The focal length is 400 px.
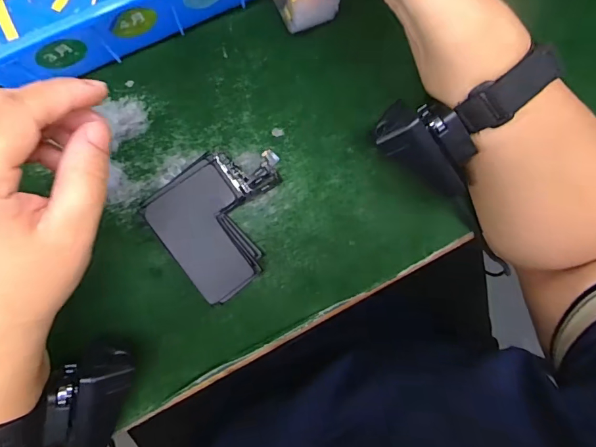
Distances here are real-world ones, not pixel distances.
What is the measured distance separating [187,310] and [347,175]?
0.488ft

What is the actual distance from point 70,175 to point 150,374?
160 millimetres

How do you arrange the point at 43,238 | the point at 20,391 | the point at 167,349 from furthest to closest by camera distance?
the point at 167,349 → the point at 20,391 → the point at 43,238

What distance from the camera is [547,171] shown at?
24.9 cm

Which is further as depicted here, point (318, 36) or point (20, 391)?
point (318, 36)

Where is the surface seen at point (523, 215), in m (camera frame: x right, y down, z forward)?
(0.155, -0.005, 0.270)

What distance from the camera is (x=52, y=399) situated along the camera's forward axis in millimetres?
219

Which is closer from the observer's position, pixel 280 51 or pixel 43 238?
pixel 43 238

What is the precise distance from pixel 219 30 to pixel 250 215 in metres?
0.135

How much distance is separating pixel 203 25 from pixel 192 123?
0.233 feet

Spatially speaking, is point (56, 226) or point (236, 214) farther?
point (236, 214)

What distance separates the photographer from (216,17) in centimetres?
28.7

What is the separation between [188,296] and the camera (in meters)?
0.279

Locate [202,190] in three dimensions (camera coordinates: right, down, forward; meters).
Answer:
(-0.061, -0.021, 0.259)

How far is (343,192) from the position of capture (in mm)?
293

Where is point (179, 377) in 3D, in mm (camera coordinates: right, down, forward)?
(-81, 105, 276)

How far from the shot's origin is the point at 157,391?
0.274 m

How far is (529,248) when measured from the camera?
10.81 inches

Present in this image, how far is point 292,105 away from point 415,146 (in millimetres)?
101

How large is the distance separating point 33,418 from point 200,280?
0.351ft

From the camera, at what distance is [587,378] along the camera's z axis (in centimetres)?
21.2

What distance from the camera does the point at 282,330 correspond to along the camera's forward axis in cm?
28.3

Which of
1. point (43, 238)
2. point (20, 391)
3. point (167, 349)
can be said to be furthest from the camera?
point (167, 349)
